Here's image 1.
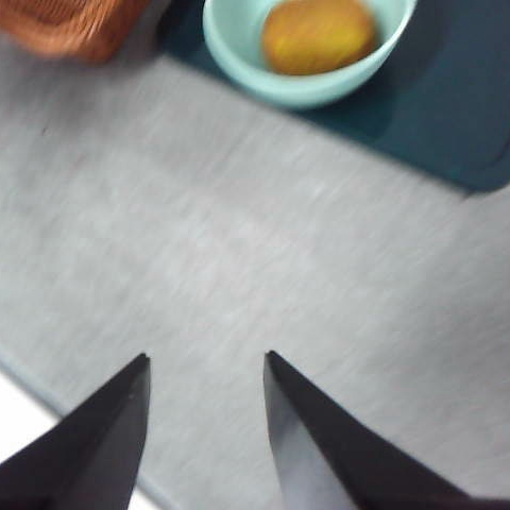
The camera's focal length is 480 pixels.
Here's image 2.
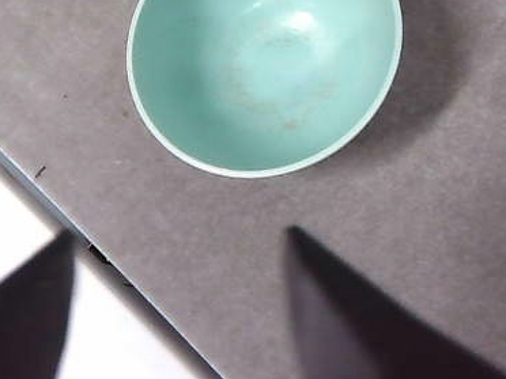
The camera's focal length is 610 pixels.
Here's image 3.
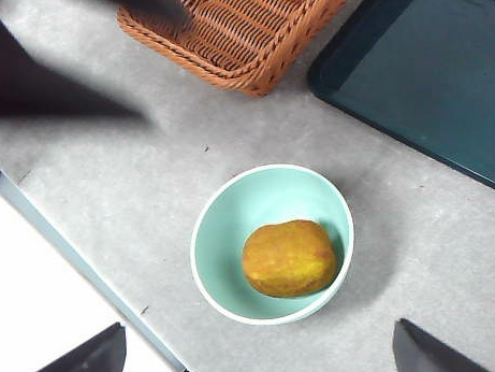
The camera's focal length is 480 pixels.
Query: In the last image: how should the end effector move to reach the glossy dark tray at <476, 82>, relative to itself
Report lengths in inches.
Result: The glossy dark tray at <476, 82> is 6.8 inches right, 1.3 inches up and 11.9 inches forward.
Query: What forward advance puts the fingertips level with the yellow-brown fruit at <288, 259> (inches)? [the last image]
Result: Around 8.0 inches forward.
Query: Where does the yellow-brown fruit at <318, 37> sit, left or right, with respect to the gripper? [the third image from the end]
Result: Pretty sure it's right.
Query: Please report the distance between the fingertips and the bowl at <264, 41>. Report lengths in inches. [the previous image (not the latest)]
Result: About 8.1 inches from the bowl at <264, 41>.
